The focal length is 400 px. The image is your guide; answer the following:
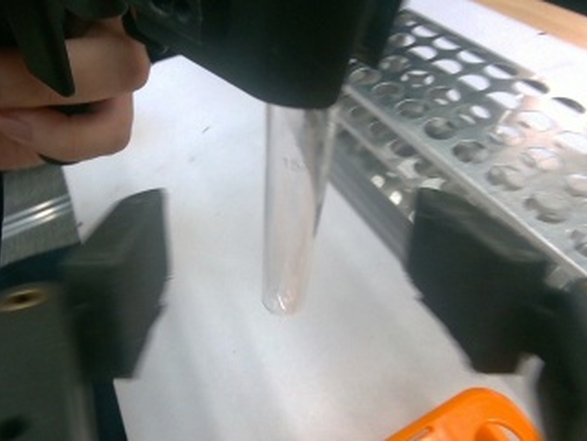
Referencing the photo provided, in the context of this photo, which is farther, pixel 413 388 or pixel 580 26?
pixel 580 26

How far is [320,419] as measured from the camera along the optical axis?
20.4 cm

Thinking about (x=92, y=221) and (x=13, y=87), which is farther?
(x=92, y=221)

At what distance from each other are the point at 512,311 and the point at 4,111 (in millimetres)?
157

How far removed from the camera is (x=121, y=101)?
0.146 m

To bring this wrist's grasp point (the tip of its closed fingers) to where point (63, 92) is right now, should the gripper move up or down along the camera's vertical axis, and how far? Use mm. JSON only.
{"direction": "up", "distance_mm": 39}

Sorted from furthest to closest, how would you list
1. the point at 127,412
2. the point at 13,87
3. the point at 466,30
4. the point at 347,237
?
the point at 466,30 → the point at 347,237 → the point at 127,412 → the point at 13,87

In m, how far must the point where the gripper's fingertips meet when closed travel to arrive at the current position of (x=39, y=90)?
0.093

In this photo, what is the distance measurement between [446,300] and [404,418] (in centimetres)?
14.1

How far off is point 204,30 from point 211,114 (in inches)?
13.03

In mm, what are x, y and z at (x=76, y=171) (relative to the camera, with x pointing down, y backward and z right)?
(-43, -334, -191)

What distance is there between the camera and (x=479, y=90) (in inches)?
9.94

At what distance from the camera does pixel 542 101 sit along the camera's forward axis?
24.2cm

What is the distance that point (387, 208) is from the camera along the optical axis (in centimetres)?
29.2

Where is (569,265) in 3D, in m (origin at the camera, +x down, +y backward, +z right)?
(0.019, -0.176, 0.115)

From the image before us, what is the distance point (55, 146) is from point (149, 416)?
0.150 m

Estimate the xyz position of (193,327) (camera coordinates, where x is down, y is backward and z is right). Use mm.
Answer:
(65, -238, -61)

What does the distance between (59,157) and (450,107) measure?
8.35 inches

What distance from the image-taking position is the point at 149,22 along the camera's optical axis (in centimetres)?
6.7

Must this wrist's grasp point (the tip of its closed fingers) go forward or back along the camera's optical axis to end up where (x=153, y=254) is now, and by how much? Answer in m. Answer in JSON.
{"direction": "back", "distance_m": 0.027}

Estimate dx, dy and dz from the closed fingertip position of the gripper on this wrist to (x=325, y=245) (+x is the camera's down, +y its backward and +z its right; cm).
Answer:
(1.0, -16.1, 2.2)

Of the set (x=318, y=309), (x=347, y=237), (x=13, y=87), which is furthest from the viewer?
(x=347, y=237)

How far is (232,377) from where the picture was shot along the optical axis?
0.719 ft

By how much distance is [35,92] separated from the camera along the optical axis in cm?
12.0

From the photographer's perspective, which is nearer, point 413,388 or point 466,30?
point 413,388

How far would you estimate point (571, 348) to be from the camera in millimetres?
65

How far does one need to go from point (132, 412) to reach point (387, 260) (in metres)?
0.176
